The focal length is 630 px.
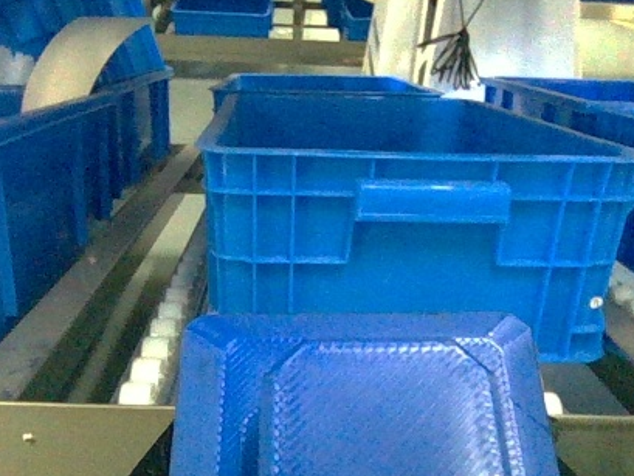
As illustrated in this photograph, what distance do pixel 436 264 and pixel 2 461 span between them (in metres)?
0.314

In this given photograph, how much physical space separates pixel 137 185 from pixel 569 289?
0.719 metres

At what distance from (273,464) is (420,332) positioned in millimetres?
22

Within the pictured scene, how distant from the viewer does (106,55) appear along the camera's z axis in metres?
0.757

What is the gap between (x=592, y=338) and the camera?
0.492m

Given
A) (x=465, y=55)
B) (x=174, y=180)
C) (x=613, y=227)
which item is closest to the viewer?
(x=613, y=227)

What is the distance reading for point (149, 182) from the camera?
105.1 centimetres

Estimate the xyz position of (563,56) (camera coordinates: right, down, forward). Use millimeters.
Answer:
(570, -418, 1508)

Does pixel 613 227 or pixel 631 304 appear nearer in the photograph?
pixel 613 227

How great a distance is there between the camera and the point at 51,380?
0.444m

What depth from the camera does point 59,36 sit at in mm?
786

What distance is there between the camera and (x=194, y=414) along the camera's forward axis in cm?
6.7

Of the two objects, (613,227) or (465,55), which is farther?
(465,55)

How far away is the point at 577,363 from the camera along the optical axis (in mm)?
532

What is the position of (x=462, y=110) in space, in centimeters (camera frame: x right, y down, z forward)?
(19.2, -16.7, 85.1)

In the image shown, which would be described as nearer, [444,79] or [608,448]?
[608,448]

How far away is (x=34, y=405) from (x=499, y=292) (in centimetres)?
32.4

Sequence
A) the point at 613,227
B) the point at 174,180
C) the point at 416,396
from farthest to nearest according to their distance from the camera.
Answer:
the point at 174,180 → the point at 613,227 → the point at 416,396

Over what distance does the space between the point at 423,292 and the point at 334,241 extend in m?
0.079

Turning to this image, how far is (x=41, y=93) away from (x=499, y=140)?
541 millimetres

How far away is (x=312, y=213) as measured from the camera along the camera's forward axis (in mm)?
434

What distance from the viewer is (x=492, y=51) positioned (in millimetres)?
1495

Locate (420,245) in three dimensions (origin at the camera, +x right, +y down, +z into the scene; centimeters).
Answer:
(7.3, 0.6, 44.7)
